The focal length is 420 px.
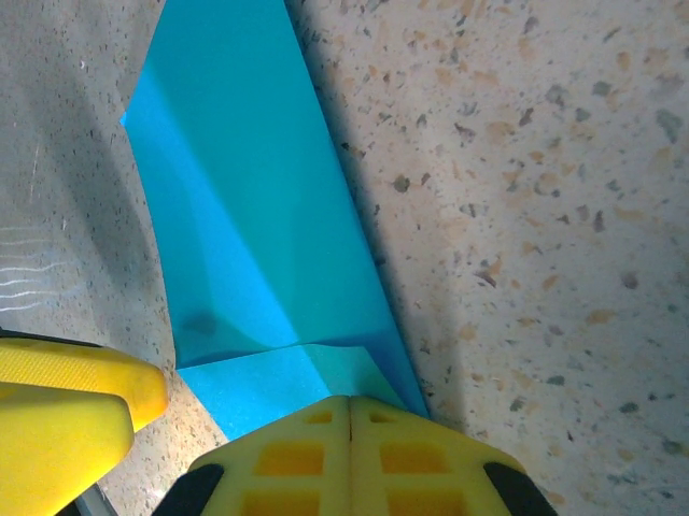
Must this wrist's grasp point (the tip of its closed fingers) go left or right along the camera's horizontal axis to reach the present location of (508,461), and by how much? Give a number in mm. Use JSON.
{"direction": "right", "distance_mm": 24}

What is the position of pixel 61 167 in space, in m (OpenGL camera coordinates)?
(-0.158, 0.053, -0.232)

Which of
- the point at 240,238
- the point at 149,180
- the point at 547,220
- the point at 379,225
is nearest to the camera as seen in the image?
the point at 547,220

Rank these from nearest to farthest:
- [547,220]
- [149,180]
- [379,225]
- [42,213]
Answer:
[547,220] → [379,225] → [149,180] → [42,213]

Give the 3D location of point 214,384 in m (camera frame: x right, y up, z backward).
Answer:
(-0.043, -0.040, -0.136)

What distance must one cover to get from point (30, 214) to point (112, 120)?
166 millimetres

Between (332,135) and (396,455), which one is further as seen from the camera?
(332,135)

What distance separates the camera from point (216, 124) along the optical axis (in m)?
0.121

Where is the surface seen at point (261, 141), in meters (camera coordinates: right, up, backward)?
(-0.022, 0.031, -0.109)

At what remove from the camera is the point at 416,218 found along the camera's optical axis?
0.081 metres

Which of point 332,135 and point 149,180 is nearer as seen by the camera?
point 332,135

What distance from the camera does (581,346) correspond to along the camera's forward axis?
0.208 feet

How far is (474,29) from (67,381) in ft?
0.496

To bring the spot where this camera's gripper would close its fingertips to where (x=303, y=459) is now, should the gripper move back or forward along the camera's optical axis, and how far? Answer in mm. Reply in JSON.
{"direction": "back", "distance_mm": 21}

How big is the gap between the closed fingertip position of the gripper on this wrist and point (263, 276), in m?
0.044

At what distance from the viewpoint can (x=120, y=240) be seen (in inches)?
7.21

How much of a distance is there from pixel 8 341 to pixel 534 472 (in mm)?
163

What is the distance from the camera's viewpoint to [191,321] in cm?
14.4

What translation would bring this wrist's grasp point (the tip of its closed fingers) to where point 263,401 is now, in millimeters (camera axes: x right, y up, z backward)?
(-25, -5, -27)

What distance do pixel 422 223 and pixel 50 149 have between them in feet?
0.836

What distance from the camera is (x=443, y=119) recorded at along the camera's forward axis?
76 mm

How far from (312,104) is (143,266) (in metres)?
0.111

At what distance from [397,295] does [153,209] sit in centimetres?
11.1

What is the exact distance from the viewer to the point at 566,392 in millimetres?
66

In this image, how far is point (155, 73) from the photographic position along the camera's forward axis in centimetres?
14.2

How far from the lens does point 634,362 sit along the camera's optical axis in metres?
0.059

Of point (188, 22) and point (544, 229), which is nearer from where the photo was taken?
point (544, 229)
